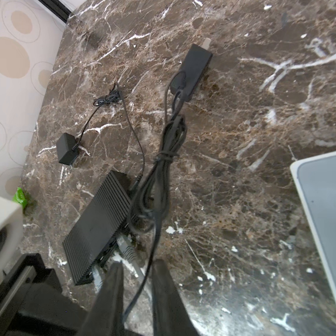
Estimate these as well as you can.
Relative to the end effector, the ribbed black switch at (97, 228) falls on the left.
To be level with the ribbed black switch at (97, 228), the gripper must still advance 0.135 metres.
